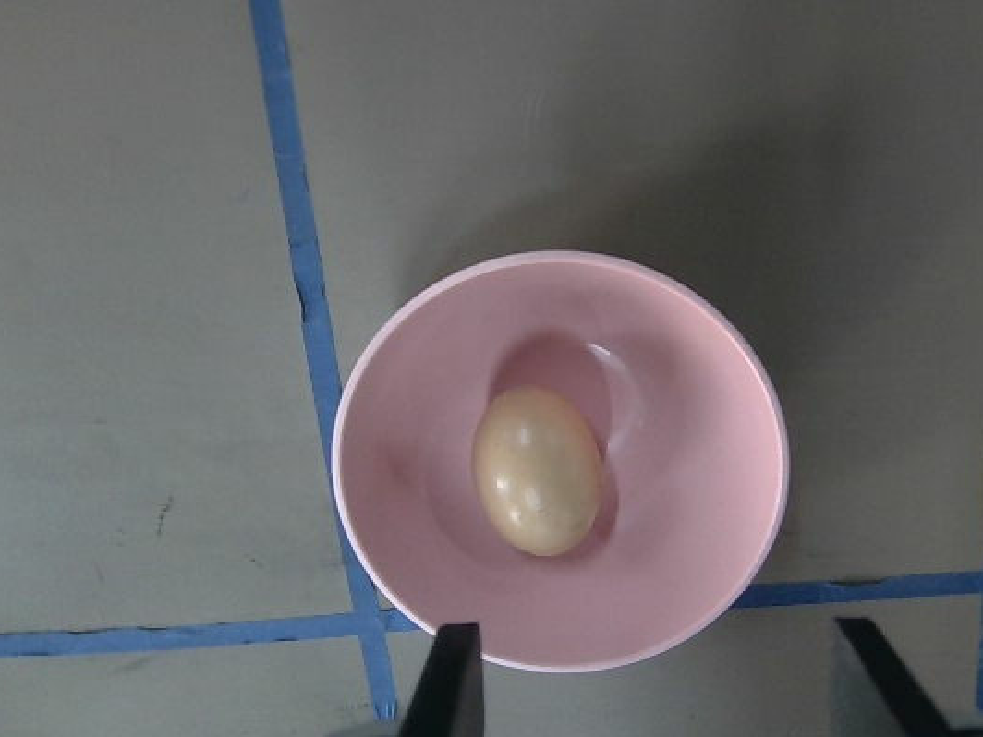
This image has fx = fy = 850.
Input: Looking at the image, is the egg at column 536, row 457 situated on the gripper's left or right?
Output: I'm going with left.
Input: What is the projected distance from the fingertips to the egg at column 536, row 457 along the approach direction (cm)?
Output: Close to 11.7 cm.
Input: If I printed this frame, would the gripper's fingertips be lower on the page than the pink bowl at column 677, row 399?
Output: Yes.
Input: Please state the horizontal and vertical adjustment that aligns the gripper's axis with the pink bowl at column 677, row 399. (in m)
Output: It's 0.019 m right and 0.029 m up in the gripper's frame.
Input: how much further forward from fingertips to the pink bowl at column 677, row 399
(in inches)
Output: Around 5.3 in to go.
